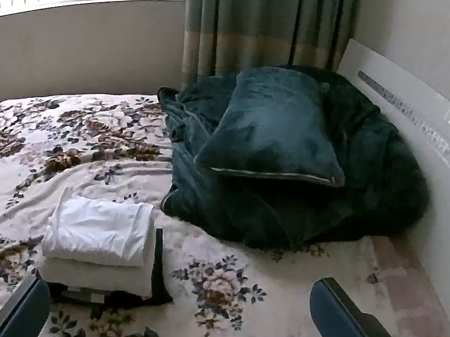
Quick check: is the white garment seen at (109, 233) narrow enough for fingers that open to 15 cm? Answer yes or no.
Answer:
no
To place the green pillow seen at (270, 134) at the white garment seen at (109, 233), which direction across the image would it travel, left or right?
Answer:
left
Which way does the green pillow seen at (270, 134) have to go in the picture to reach the white garment seen at (109, 233)? Up or down?
Answer:
down
